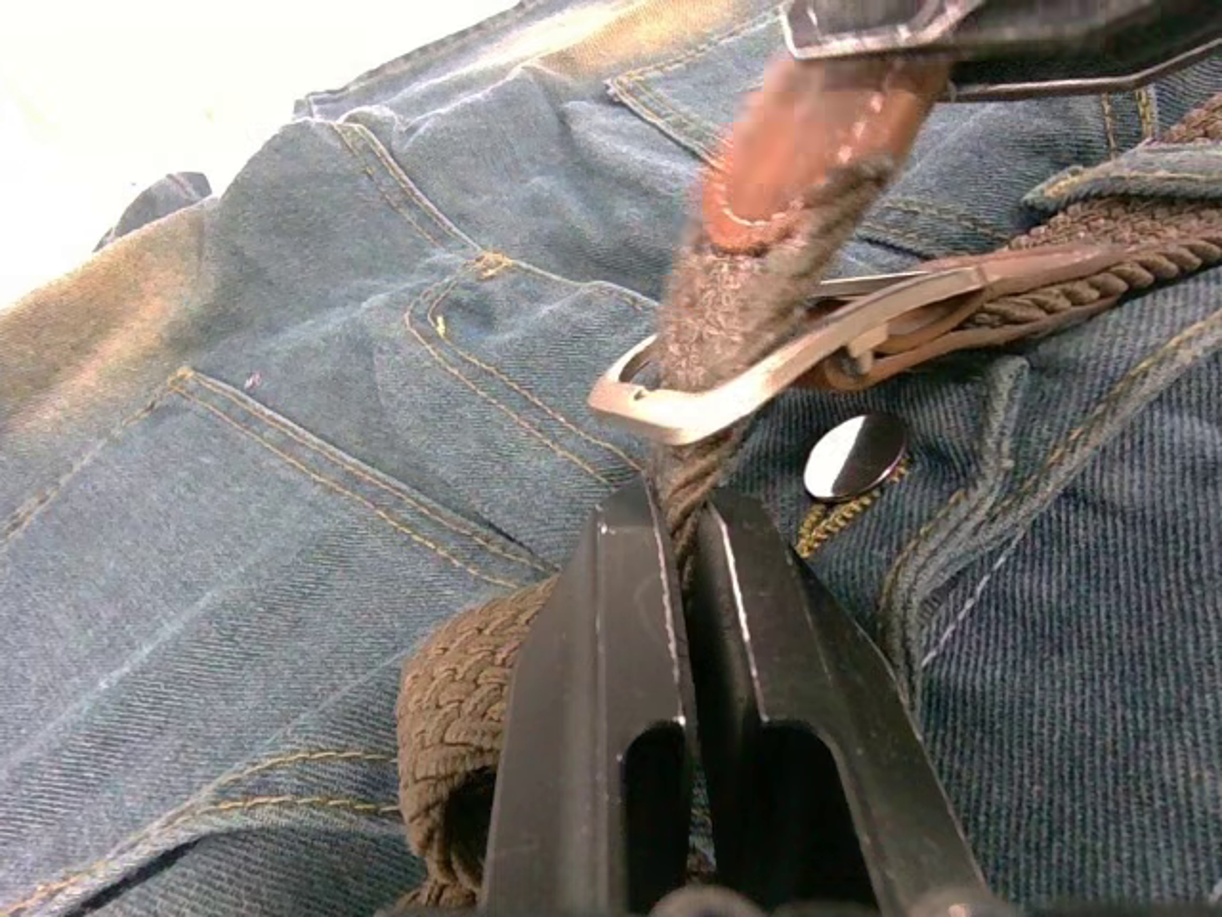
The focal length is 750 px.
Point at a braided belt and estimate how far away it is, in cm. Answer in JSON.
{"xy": [461, 688], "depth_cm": 8.2}
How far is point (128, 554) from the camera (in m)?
0.17
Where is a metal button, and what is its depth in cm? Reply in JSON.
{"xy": [856, 455], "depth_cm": 10.9}
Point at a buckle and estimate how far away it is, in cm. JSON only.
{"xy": [766, 362], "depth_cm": 7.5}
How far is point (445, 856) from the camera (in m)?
0.08
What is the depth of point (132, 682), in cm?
13.5
